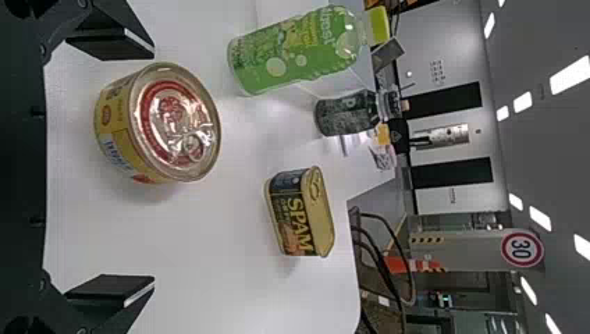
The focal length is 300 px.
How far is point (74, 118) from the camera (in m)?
0.163
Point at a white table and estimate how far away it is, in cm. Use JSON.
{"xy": [209, 244], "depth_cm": 24.3}
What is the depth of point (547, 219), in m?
4.452
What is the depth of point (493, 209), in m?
6.069
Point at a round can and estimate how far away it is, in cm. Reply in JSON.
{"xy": [174, 121], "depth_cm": 18.5}
